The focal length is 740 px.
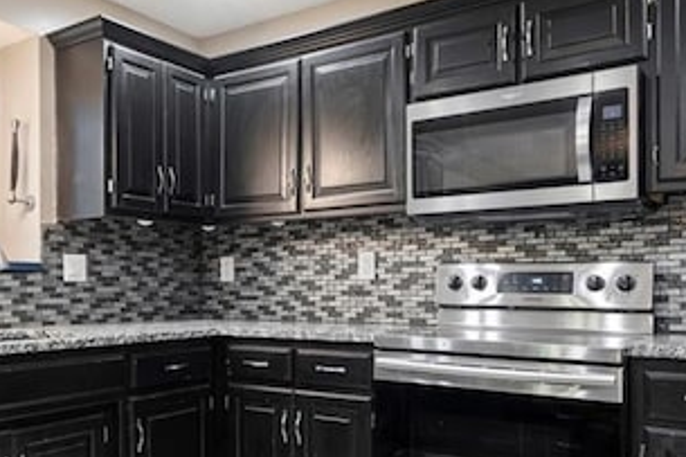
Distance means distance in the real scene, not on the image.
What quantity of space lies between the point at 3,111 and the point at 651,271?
2702mm

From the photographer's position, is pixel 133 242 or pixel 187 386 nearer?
pixel 187 386

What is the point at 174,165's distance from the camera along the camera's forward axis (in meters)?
3.34

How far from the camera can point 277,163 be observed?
11.0 ft

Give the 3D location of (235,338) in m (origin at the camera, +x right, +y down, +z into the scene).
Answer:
(-0.45, 0.46, 3.01)

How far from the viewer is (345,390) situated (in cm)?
274

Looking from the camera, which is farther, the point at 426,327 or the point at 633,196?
the point at 426,327

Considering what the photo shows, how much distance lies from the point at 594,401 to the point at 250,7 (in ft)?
7.75

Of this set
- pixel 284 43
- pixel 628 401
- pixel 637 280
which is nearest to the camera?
pixel 628 401

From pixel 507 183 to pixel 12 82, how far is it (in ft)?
6.99

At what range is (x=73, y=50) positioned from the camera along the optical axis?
3.10 meters

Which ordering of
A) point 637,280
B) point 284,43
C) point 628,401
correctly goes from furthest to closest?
1. point 284,43
2. point 637,280
3. point 628,401

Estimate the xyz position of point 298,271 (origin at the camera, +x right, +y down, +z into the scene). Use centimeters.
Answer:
(-23, 21, 362)

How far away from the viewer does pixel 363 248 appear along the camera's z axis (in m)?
3.44

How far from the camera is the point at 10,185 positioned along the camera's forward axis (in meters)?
3.03

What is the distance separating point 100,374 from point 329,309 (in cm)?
130

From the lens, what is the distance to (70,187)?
3064 millimetres

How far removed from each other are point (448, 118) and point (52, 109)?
1678 millimetres

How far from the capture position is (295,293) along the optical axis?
3.61m

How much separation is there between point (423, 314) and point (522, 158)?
0.83 metres

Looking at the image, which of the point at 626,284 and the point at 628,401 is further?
the point at 626,284

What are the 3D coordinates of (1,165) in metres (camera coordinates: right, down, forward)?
(-1.49, -0.28, 3.08)

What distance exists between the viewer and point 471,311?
3093mm
